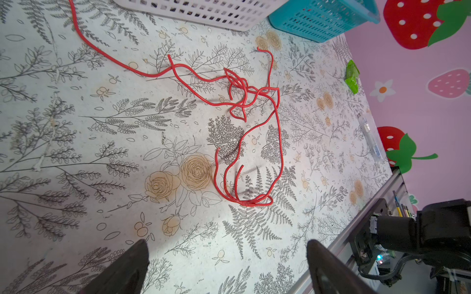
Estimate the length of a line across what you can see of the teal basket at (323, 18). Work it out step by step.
Real span: about 21.5 cm
Opposite edges: (269, 21), (379, 21)
Apparent span = 379 - 269 = 110 px
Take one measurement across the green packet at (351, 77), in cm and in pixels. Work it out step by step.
Real span: about 7.8 cm
Opposite edges: (351, 90), (353, 61)
Apparent span = sqrt((353 - 351)^2 + (90 - 61)^2) = 29 px
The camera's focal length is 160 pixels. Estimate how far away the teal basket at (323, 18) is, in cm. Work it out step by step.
Depth = focal length * real span / apparent span = 160 * 21.5 / 110 = 31.3 cm
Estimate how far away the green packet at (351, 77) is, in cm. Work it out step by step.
Depth = focal length * real span / apparent span = 160 * 7.8 / 29 = 43.0 cm
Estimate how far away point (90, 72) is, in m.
0.154
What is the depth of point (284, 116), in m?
0.283
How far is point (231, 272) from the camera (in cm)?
18.5
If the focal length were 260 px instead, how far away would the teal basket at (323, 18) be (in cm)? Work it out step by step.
Depth = focal length * real span / apparent span = 260 * 21.5 / 110 = 50.8 cm
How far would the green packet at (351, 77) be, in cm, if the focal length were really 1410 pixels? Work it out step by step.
Depth = focal length * real span / apparent span = 1410 * 7.8 / 29 = 379.2 cm
